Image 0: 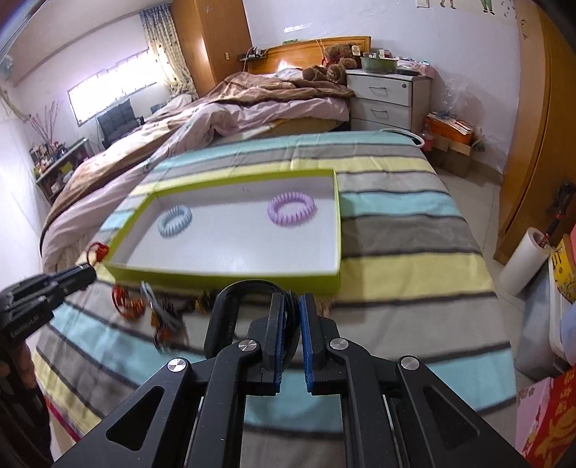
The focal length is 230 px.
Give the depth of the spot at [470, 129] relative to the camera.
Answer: Roughly 0.945 m
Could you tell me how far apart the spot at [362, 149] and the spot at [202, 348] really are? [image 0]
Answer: Roughly 0.370 m
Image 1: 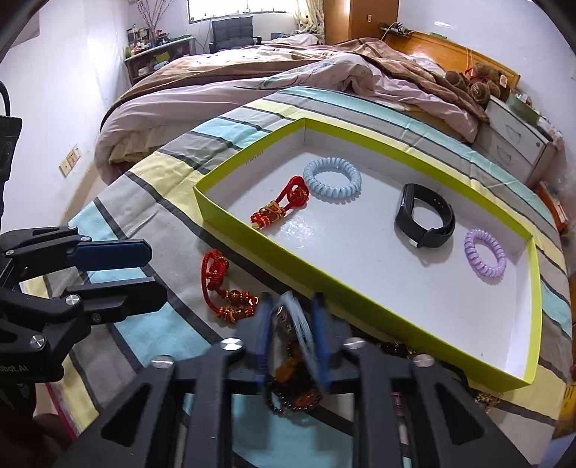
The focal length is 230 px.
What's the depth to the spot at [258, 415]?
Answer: Roughly 0.093 m
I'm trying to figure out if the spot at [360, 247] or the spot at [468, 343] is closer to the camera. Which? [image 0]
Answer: The spot at [468, 343]
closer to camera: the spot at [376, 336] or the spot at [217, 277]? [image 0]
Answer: The spot at [376, 336]
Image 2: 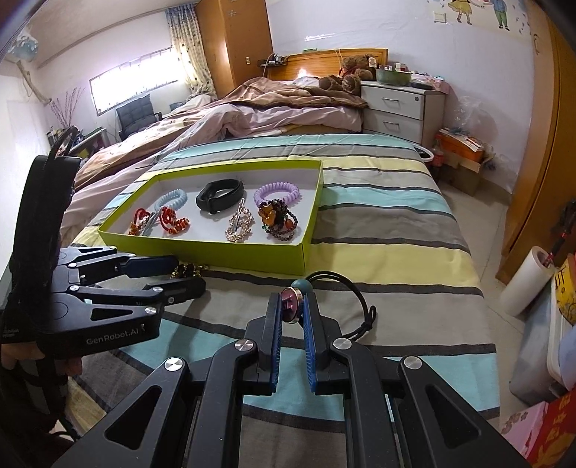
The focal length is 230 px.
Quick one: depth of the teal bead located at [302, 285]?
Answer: Roughly 0.130 m
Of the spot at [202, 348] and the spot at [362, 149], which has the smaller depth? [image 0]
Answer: The spot at [202, 348]
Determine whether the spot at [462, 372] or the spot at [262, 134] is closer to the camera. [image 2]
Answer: The spot at [462, 372]
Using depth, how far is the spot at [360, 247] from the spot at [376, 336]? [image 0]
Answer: Roughly 0.089 m
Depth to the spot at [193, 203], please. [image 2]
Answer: Roughly 0.294 m
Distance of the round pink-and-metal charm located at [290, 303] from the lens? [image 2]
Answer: Roughly 0.118 m
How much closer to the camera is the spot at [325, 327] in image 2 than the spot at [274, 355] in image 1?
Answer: 0.025 m
